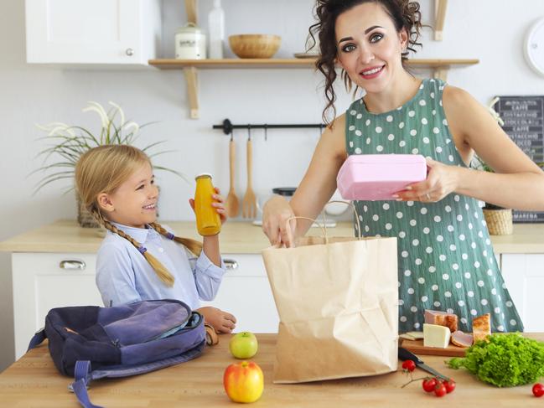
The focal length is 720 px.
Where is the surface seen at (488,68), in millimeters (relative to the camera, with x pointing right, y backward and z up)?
(972, -3227, 610)

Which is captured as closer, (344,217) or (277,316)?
(277,316)

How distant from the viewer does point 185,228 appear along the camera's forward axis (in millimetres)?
3080

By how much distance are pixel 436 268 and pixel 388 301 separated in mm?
430

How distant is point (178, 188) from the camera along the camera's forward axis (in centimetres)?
331

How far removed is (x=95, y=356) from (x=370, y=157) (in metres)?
0.63

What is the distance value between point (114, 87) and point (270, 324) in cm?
132

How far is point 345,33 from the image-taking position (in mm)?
1680

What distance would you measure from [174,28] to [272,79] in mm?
493

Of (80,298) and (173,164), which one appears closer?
(80,298)

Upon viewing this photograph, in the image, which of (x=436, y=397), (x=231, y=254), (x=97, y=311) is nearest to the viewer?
(x=436, y=397)

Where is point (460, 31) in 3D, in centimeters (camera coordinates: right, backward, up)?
(84, -321, 77)

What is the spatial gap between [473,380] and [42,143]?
99.3 inches

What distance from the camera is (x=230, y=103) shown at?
3271mm

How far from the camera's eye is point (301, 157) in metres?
3.29

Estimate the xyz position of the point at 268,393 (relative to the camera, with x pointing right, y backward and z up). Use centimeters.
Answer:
(-1, -128, -34)

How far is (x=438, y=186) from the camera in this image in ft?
4.58

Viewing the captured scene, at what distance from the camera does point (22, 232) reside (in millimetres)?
3363

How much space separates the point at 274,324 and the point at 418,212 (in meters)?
1.20

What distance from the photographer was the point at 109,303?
1729mm

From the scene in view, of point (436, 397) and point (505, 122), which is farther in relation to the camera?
point (505, 122)

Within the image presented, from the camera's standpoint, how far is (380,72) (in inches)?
65.1

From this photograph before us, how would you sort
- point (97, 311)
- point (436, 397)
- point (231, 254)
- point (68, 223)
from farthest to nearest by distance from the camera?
point (68, 223) > point (231, 254) > point (97, 311) > point (436, 397)
